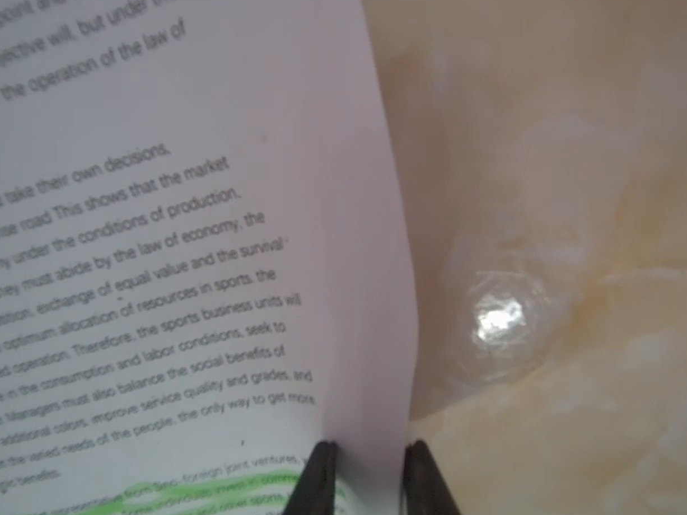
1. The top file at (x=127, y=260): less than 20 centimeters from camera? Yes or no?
yes
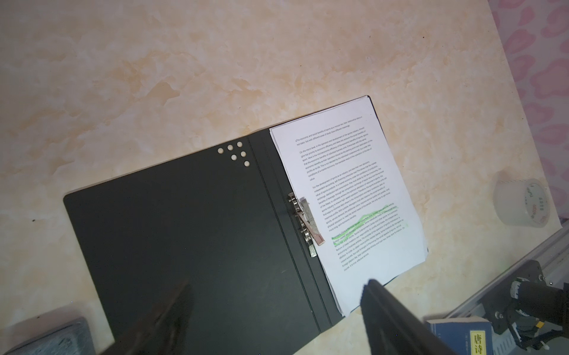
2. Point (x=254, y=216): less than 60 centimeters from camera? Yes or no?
yes
